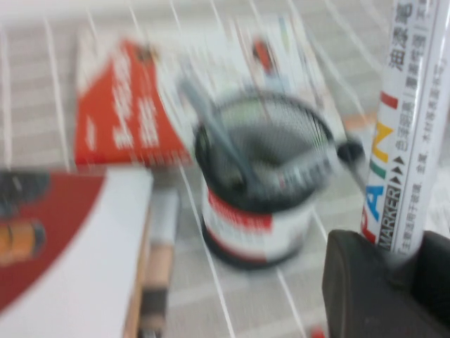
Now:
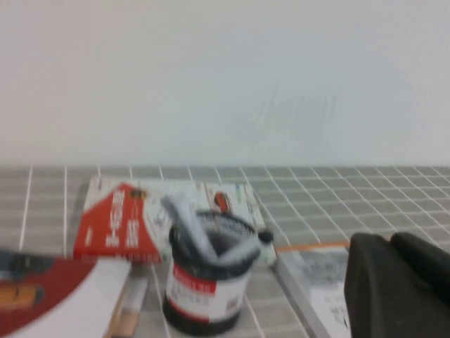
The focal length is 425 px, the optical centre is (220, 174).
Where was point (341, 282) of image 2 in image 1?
[438, 169]
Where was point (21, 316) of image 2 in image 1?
[20, 272]
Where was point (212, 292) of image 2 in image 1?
[267, 228]
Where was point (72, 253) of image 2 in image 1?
[74, 161]
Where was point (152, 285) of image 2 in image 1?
[184, 198]
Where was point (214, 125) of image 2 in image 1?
out of view
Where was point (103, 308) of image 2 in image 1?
[124, 248]
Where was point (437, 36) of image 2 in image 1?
out of view
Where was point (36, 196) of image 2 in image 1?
[13, 73]
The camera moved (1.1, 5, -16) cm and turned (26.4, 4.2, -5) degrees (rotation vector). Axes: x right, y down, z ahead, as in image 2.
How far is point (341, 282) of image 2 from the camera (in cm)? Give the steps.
Same point in image 1: (438, 169)
Lens distortion: small
With the camera's turn undone = (438, 169) rotated by (-26.4, -4.2, 5) degrees = (413, 395)
Disparity in y = 395 - 282 = 113 px
Pixels from centre = 395 - 174 = 221 px
Depth = (focal length × move down - pixels from centre × move ahead) / disparity = (425 × 5 - 221 × (-16)) / 113 = (2125 - (-3536)) / 113 = 5661 / 113 = 50.1 cm
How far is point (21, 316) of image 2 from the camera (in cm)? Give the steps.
Same point in image 1: (20, 272)
Lens distortion: small
With the camera's turn undone = (20, 272) rotated by (-26.4, -4.2, 5) degrees = (-98, 506)
Disparity in y = 506 - 316 = 190 px
Pixels from centre = 506 - 174 = 332 px
Depth = (focal length × move down - pixels from centre × move ahead) / disparity = (425 × 5 - 332 × (-16)) / 190 = (2125 - (-5312)) / 190 = 7437 / 190 = 39.1 cm
